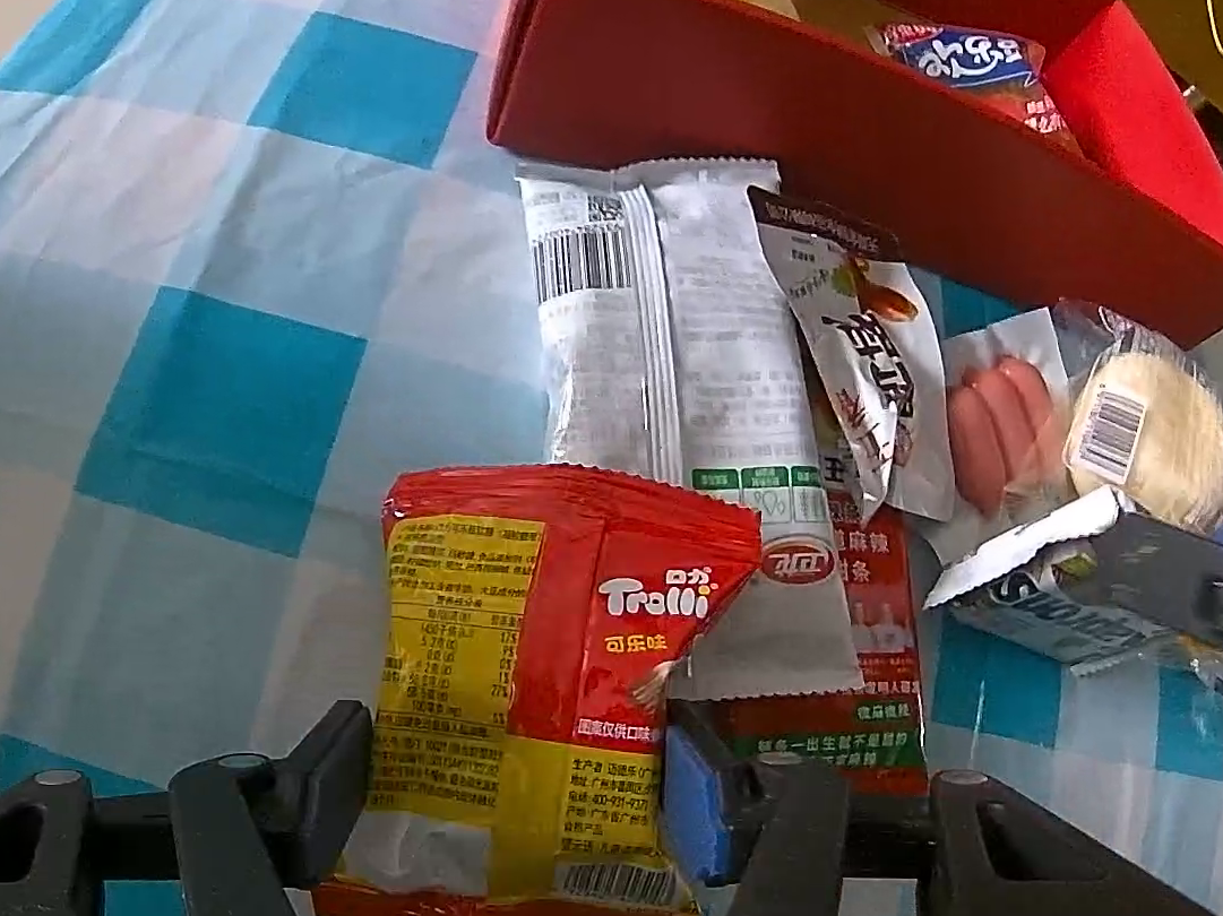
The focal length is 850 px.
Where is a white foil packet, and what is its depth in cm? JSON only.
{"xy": [672, 347], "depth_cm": 18.4}
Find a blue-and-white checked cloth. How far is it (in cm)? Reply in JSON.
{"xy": [62, 481], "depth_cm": 17.4}
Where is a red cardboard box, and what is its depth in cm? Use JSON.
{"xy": [621, 62], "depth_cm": 18.7}
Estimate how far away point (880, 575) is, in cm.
19.8
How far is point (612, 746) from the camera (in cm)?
13.3
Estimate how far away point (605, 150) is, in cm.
21.8
